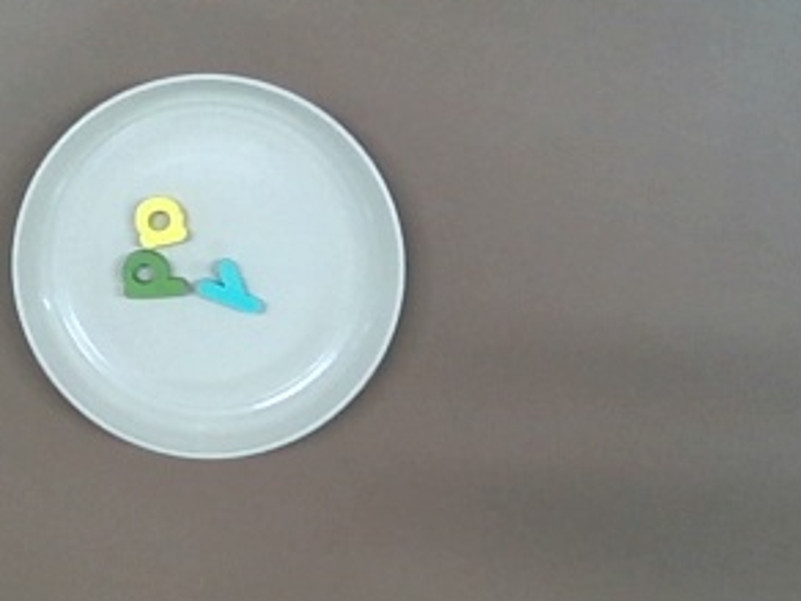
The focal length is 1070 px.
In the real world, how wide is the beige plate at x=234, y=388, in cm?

Something like 20.1 cm.

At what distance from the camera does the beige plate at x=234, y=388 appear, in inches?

It's about 22.6 in away.

